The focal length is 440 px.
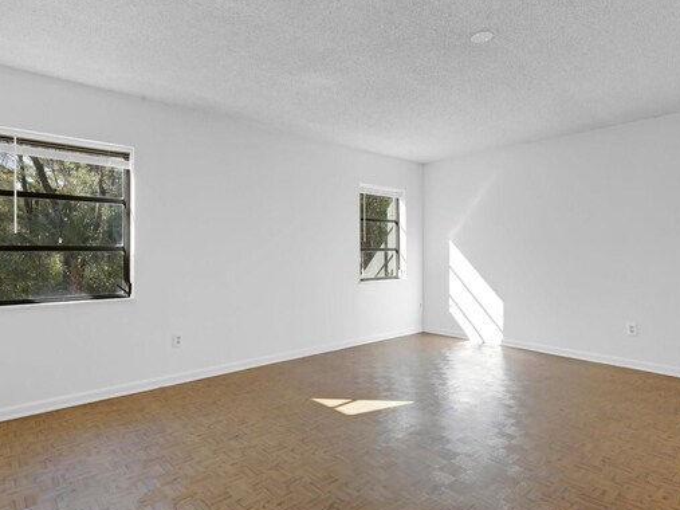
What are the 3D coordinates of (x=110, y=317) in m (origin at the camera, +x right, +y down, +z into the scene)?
(-2.05, 0.56, 3.90)

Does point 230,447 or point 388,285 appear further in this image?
point 388,285

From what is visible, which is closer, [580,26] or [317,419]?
[580,26]

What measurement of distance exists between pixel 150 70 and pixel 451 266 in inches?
188

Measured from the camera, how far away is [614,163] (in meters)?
5.03

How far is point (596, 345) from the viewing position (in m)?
5.19

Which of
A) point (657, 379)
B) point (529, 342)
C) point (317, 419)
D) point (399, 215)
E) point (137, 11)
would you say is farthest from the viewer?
point (399, 215)

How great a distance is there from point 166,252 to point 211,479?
7.81 ft

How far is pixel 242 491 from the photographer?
234cm

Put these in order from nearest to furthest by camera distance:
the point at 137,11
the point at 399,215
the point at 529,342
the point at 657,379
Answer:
the point at 137,11
the point at 657,379
the point at 529,342
the point at 399,215

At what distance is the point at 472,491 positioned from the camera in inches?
92.2

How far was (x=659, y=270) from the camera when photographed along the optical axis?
4.75m

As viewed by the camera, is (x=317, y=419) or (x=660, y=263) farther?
(x=660, y=263)

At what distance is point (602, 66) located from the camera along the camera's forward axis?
3.47 metres

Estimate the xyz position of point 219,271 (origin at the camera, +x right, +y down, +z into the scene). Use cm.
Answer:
(-128, 18, 463)

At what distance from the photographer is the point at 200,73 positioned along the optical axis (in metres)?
3.54

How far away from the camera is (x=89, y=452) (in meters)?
2.80

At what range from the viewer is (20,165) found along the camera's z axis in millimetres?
3532

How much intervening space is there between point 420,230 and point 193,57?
458 centimetres

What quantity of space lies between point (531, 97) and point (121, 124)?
3779 mm

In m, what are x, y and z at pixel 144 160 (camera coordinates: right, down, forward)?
(-1.84, -0.89, 4.10)

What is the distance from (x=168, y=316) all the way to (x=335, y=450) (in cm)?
226

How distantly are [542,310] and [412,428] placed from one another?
3.25m
